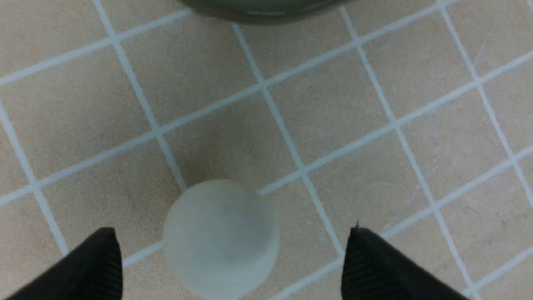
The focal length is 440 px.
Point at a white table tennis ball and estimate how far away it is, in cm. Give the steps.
Location: (221, 236)
Opposite edges: (168, 214), (273, 266)
Size in pixels = sqrt((273 - 168)^2 + (266 - 214)^2) = 117 px
Physical size ≈ 4.0 cm
Depth = focal length * physical size / size in pixels = 440 * 4.0 / 117 = 15.0 cm
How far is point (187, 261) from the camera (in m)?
0.143
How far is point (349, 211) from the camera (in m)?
0.187
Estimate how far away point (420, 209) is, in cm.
19.5
